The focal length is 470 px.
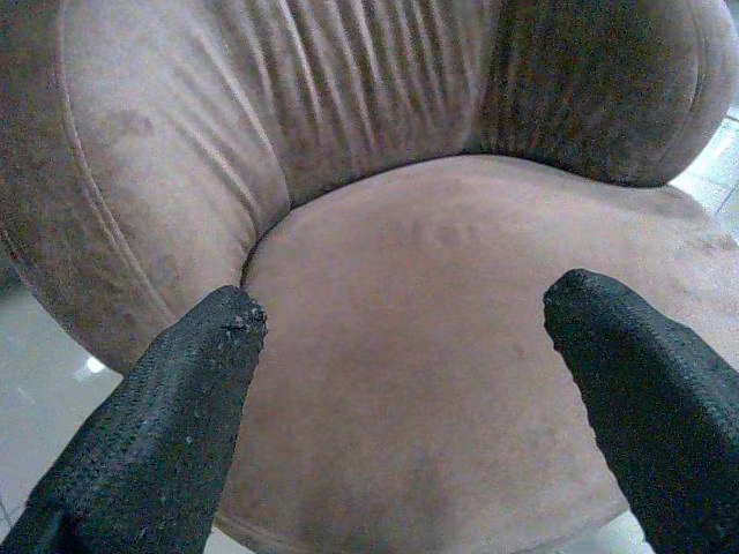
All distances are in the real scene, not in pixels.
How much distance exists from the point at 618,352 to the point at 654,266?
0.578 meters

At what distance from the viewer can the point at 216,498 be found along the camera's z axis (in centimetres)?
8.0

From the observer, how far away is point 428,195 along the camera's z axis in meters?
0.684

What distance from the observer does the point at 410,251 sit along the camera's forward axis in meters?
0.594

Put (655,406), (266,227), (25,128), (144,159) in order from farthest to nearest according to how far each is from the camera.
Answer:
(266,227) → (144,159) → (25,128) → (655,406)

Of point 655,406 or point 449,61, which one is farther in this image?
point 449,61

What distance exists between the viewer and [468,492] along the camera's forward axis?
0.413 m

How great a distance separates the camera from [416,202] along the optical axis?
0.673 metres

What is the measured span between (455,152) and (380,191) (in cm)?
16.3

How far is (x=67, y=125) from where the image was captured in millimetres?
389

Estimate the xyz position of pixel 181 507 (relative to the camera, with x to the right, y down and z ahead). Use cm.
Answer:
(-2.7, 3.3, 6.7)

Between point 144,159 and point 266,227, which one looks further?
point 266,227

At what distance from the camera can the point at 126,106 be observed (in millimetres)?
428

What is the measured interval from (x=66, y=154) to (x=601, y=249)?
0.575 metres

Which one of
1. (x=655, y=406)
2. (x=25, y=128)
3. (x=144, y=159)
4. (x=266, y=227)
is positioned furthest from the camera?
(x=266, y=227)

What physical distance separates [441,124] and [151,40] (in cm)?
42.2

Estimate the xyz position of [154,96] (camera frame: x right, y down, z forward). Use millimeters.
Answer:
(-211, -177, 460)

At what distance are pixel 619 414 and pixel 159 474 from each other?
0.073 meters

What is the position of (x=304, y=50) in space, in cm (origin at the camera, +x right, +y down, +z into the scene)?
(-8.5, -29.4, 60.9)

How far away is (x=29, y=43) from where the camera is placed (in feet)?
1.314

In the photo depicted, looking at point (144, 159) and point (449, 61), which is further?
point (449, 61)

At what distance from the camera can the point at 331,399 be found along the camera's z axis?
1.534ft

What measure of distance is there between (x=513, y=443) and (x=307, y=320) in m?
0.249
